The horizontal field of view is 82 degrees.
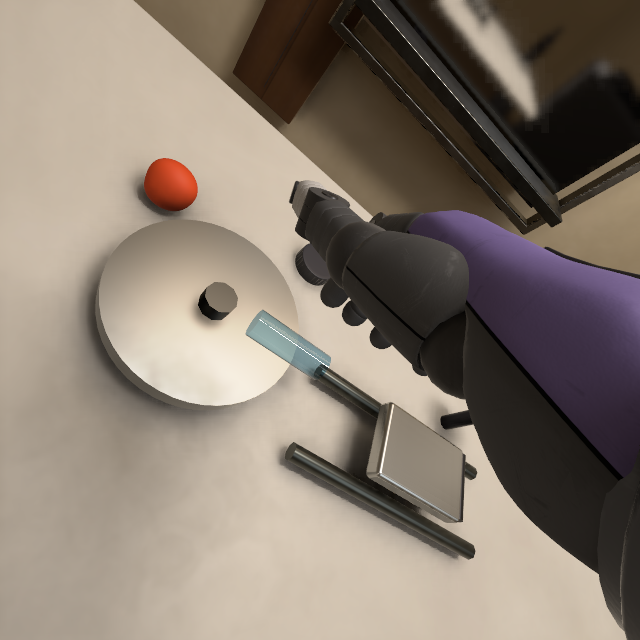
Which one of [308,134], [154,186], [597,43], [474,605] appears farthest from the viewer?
[308,134]

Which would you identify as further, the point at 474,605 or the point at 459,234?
the point at 474,605

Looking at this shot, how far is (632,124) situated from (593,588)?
4.115 ft

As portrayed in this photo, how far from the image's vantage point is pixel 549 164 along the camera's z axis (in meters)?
1.250

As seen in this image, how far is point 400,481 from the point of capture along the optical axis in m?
0.348

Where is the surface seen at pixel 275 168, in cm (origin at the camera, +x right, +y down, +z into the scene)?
(-6.1, -20.8, 50.3)

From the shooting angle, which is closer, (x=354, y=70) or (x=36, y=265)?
(x=36, y=265)

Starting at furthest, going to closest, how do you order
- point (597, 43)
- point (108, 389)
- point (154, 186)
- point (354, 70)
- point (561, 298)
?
1. point (354, 70)
2. point (597, 43)
3. point (154, 186)
4. point (108, 389)
5. point (561, 298)

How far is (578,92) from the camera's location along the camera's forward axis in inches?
42.70

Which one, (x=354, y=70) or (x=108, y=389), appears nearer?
(x=108, y=389)

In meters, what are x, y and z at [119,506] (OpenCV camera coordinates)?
(-0.143, 0.133, 0.261)

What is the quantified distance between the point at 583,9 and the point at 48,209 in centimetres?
133.3

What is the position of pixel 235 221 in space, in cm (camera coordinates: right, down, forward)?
(-9.8, -11.4, 42.5)

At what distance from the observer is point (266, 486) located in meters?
0.328

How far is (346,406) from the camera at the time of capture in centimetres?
41.7

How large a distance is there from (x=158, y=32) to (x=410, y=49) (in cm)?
81.6

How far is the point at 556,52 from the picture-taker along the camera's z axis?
1.033m

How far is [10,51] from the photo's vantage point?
343mm

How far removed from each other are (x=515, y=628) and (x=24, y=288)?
2.055ft

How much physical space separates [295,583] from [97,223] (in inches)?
14.15

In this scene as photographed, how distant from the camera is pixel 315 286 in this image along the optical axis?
46.1cm

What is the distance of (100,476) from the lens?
0.261 meters

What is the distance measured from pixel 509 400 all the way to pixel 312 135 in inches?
69.66
